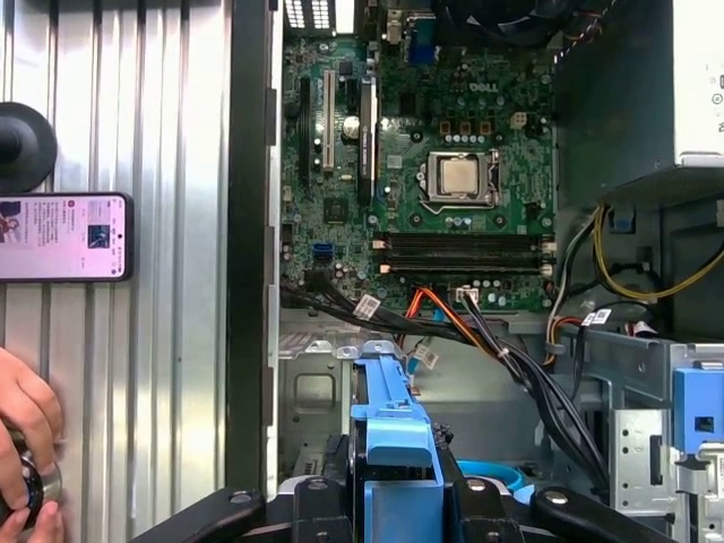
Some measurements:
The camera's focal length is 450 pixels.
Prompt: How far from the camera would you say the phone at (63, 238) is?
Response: 39.1 cm.

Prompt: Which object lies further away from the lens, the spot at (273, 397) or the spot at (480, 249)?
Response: The spot at (480, 249).

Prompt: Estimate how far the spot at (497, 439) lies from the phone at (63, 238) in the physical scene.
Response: 43.0 cm.

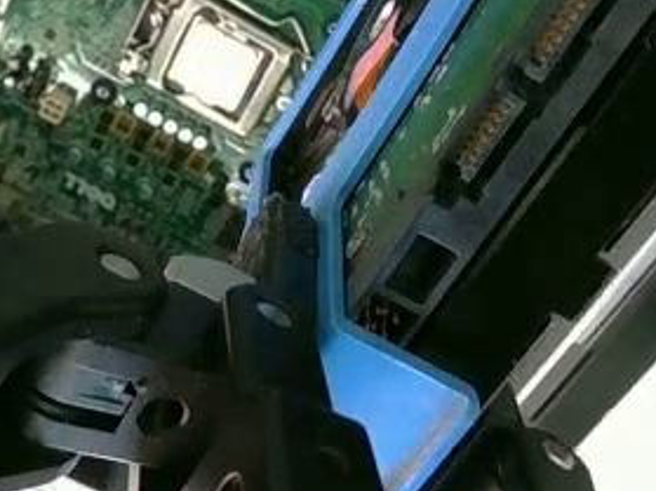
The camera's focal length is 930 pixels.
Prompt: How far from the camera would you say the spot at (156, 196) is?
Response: 44.2 cm.

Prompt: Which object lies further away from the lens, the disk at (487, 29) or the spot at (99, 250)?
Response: The disk at (487, 29).

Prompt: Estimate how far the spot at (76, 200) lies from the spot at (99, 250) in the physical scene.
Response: 34.7 cm.

